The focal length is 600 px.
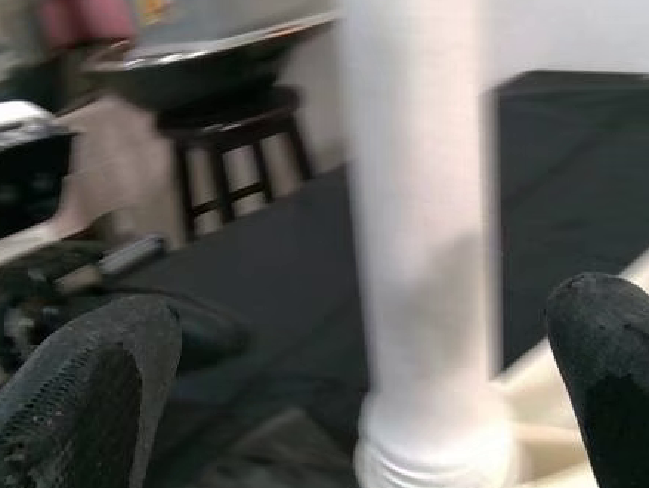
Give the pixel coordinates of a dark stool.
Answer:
[238,145]

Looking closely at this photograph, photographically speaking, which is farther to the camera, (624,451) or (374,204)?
(374,204)

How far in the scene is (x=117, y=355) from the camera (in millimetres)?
76

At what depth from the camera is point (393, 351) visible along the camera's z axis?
197mm

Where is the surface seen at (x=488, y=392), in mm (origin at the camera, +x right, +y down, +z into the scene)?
(56, 51, 204)

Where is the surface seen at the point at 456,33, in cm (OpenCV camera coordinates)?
(3.4, -5.4, 15.5)

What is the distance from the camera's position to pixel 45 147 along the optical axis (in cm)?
22.9

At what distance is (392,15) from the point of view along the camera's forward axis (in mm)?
152

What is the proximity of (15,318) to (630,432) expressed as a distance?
0.223 metres

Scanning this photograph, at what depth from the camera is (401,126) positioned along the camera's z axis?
0.163 meters

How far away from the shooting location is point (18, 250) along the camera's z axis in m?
0.242

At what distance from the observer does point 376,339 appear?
20.2 cm

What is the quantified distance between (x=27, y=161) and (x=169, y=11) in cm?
81.2

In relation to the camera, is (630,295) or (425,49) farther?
(425,49)

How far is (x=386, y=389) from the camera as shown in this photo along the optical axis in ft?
0.679

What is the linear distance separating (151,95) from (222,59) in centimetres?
15.2

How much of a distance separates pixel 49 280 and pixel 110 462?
0.176 meters
